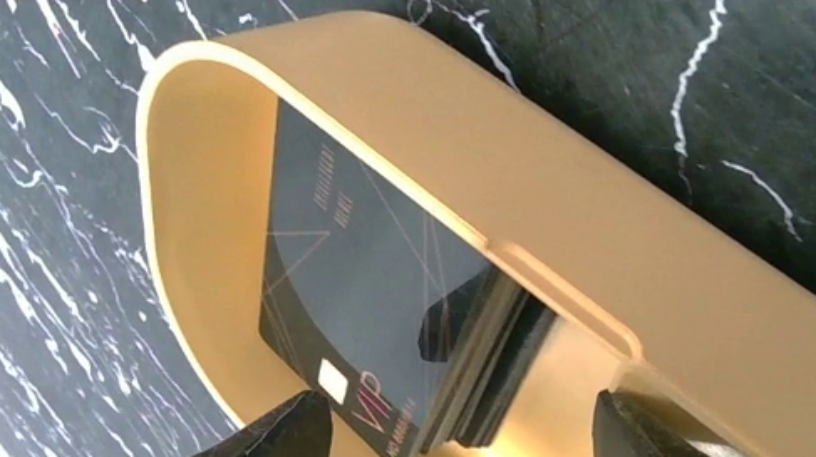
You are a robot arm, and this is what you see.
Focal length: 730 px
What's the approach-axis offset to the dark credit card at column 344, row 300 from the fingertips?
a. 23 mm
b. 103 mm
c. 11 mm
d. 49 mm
a
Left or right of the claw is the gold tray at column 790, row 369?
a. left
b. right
b
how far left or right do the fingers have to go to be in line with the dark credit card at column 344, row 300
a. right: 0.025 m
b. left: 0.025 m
b
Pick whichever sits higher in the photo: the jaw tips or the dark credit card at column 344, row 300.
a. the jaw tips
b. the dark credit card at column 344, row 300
b
